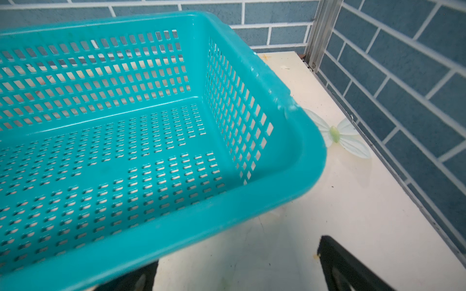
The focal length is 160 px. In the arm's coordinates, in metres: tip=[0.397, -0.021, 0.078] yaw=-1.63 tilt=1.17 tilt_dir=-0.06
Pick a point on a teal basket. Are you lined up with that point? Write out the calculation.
Teal basket: at (159, 137)
Spot straight below the gripper: (236, 244)
Error right in the image ≈ -0.108 m
Error up in the image ≈ 0.138 m
Image right, in the arm's axes = (cos(yaw), sin(yaw)) = (cos(-1.63), sin(-1.63)) = (-0.059, -0.998)
Image up, in the arm's axes = (-sin(yaw), cos(yaw)) = (0.998, -0.059)
Move = error right × image right + error up × image up = -0.108 × (-0.059, -0.998) + 0.138 × (0.998, -0.059) = (0.144, 0.100) m
New position = tip + move = (0.397, -0.021) + (0.144, 0.100) = (0.541, 0.079) m
Distance to move = √(0.144² + 0.100²) = 0.175 m
Lined up (within 0.02 m)? 0.175 ≥ 0.02, so no
